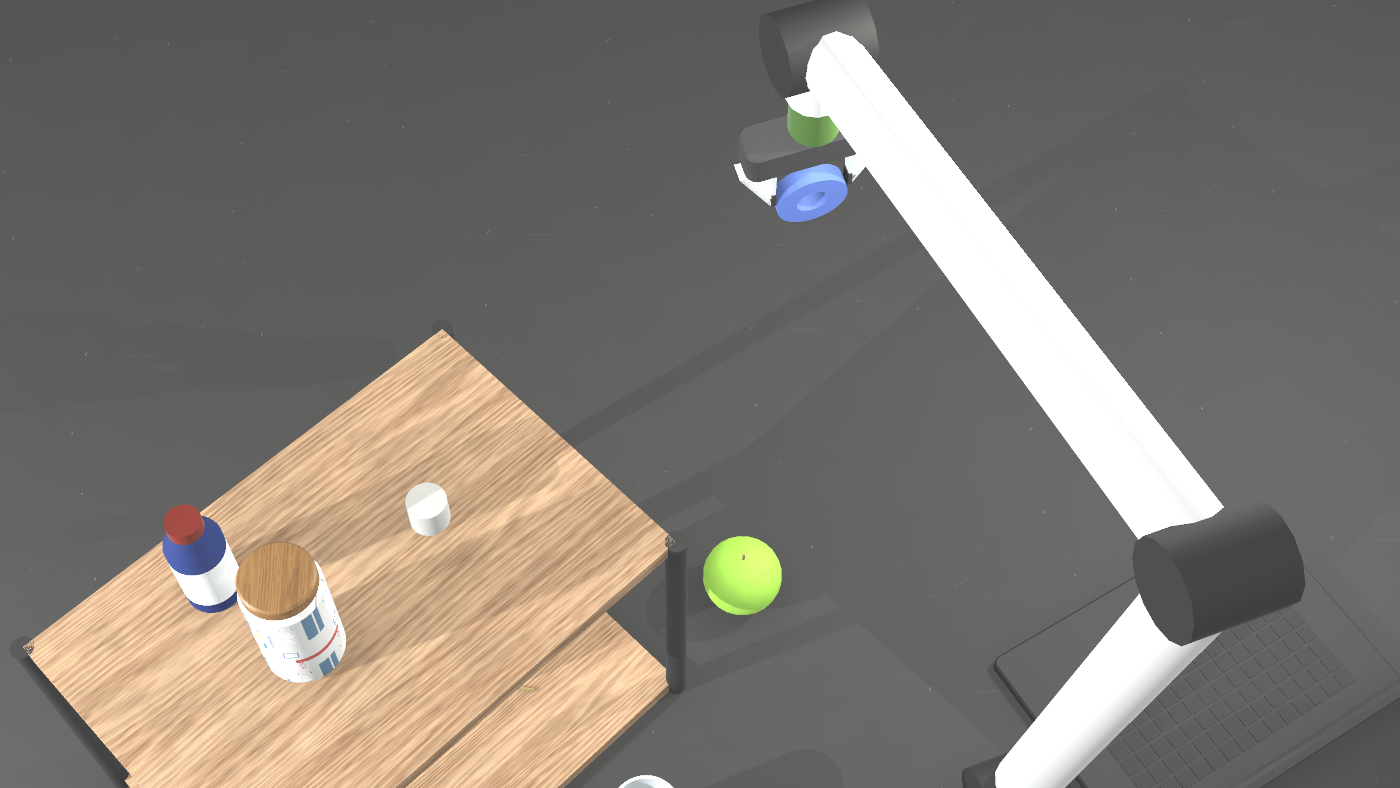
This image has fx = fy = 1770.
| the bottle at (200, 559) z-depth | 1.43 m |
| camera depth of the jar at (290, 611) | 1.36 m |
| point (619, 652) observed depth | 1.81 m |
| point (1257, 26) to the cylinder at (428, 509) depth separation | 0.79 m |
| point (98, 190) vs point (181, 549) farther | Point (98, 190) |
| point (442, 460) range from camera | 1.58 m |
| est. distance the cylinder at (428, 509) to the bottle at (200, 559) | 0.20 m |
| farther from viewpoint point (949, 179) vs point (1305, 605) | Point (1305, 605) |
